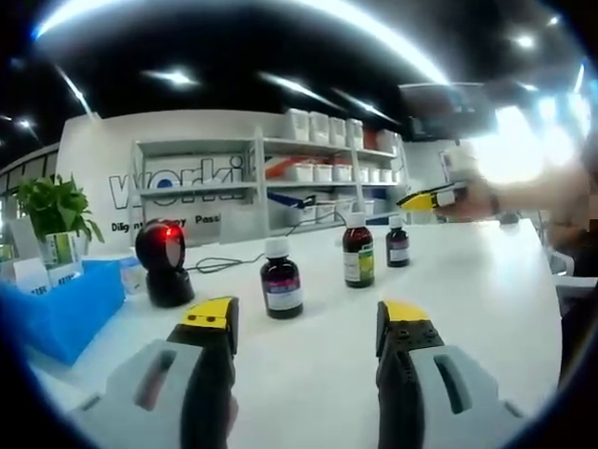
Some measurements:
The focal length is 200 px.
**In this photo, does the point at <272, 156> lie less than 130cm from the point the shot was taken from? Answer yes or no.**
No.

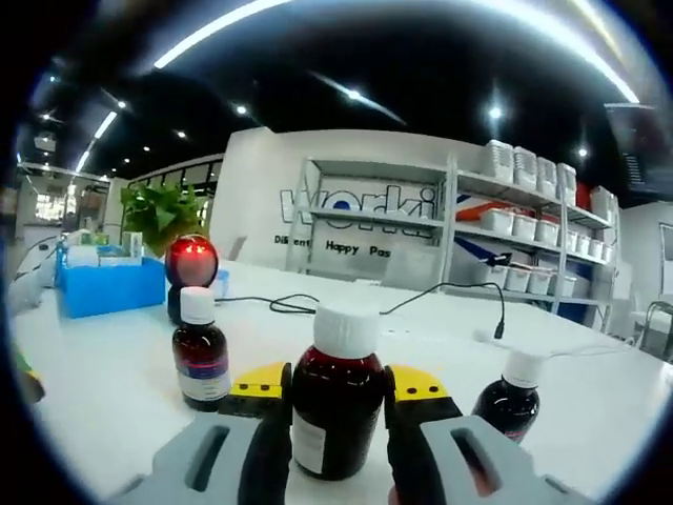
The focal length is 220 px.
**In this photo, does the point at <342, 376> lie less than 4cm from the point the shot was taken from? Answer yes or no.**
No.

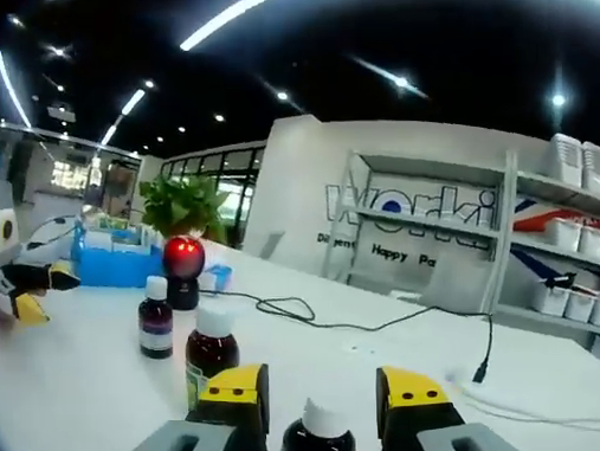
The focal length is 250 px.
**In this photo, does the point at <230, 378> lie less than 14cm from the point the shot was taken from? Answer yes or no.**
Yes.

